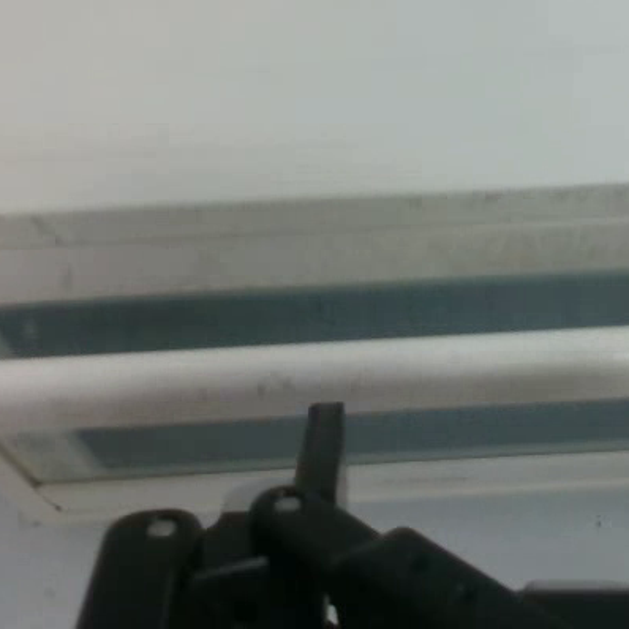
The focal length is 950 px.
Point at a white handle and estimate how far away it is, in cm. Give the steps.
Pixel: (397, 362)
Edge pixels: (394, 340), (398, 408)
Apparent span = √((398 − 394)² + (408 − 340)²) = 68 px
True span ≈ 2.1 cm
Distance = focal length × true span ÷ apparent span = 950 × 2.1 ÷ 68 = 29.3 cm
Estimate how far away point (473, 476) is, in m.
0.49
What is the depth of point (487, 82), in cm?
31.3
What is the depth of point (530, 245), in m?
0.31
